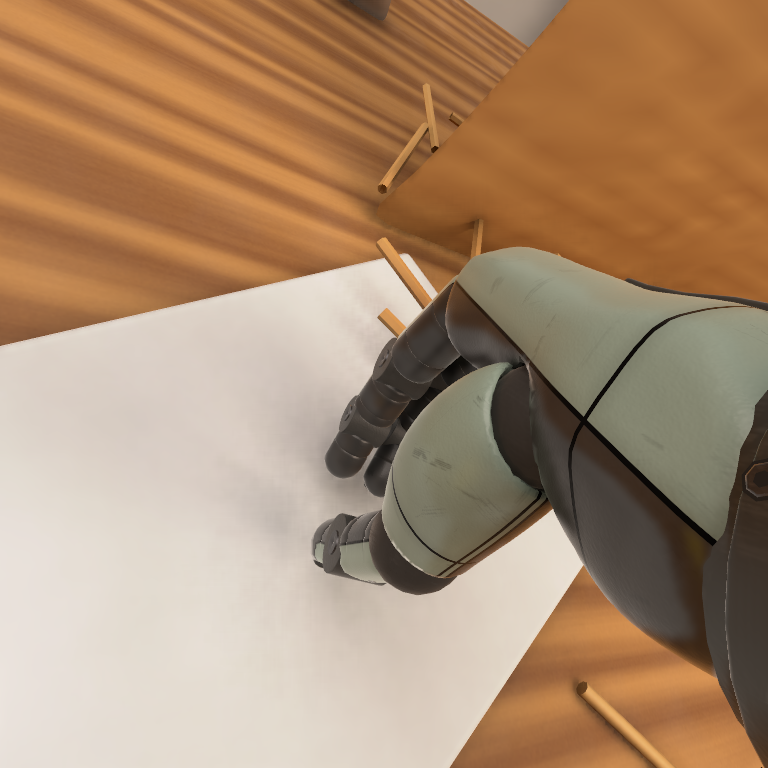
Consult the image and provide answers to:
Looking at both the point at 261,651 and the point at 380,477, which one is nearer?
the point at 261,651

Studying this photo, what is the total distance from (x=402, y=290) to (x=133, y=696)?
0.225 m

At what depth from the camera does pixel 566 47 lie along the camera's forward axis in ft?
0.857

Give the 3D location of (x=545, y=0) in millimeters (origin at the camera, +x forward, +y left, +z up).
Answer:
(1193, -362, 859)

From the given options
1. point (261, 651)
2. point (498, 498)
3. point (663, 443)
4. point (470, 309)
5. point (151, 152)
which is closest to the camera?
point (663, 443)

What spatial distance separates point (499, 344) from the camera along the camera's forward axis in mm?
102

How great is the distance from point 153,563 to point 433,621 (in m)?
0.106

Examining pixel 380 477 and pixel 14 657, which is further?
pixel 380 477

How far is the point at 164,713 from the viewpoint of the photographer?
14.6cm

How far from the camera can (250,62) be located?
365mm

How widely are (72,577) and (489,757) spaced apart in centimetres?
16.7

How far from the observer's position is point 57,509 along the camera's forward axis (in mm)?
157

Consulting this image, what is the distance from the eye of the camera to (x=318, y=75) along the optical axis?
1.341 feet

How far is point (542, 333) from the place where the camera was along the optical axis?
8.8cm

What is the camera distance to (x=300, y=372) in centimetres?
23.3

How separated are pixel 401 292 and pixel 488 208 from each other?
0.302ft

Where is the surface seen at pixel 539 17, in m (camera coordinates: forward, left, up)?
(1.222, -0.357, 0.841)

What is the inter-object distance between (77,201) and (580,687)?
0.314 m

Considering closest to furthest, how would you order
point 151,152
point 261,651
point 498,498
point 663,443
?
point 663,443 → point 498,498 → point 261,651 → point 151,152

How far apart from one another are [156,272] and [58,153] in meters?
0.071

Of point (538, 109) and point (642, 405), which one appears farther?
point (538, 109)

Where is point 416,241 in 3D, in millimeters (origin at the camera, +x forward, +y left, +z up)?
(366, -22, 98)

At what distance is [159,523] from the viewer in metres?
0.170
